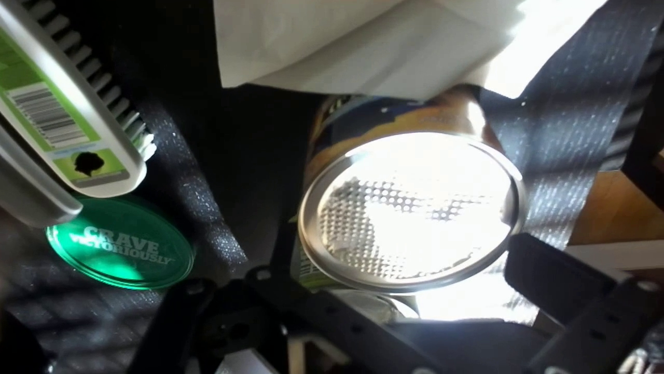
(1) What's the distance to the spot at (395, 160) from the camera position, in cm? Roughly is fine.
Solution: Around 13 centimeters.
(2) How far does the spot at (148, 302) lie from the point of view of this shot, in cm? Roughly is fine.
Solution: Around 29 centimeters.
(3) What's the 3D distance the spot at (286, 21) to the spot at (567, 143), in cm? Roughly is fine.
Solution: Around 15 centimeters.
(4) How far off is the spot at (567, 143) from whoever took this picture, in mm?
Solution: Around 195 millimeters.
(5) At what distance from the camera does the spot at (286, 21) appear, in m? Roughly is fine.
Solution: Around 0.15 meters.
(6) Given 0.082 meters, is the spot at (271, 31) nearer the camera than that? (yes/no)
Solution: No.
